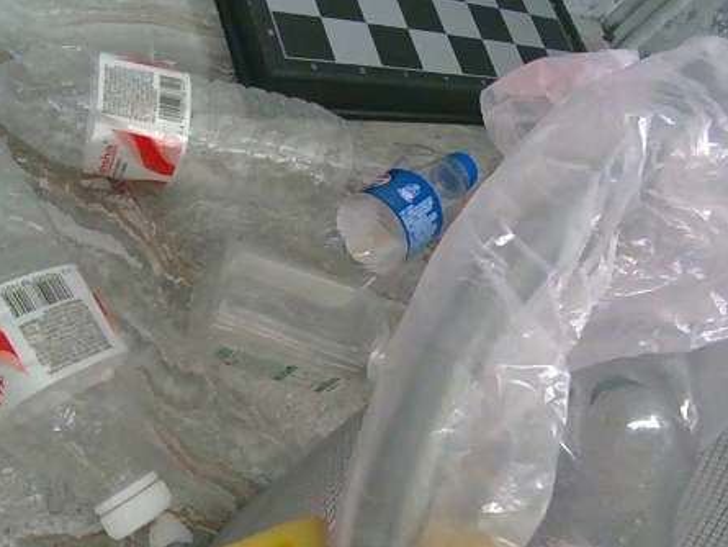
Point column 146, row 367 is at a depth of 13.6 in.
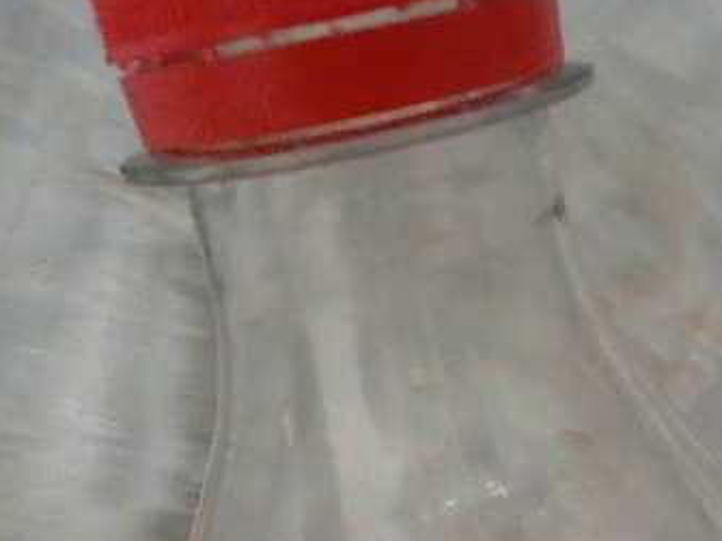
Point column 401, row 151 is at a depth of 2.6 in.
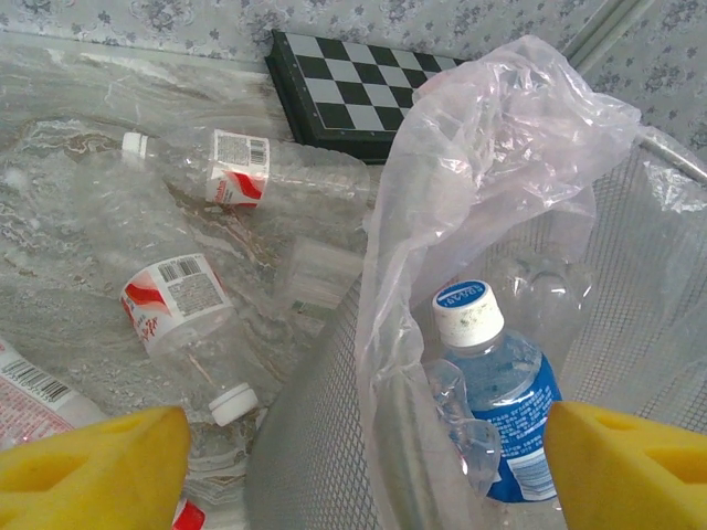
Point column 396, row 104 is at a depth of 21.7 in.
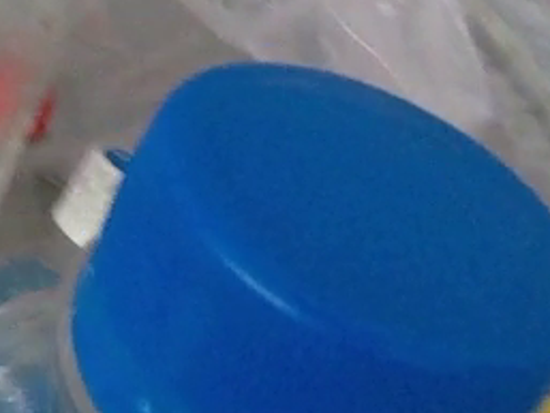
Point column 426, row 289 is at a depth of 2.4 in.
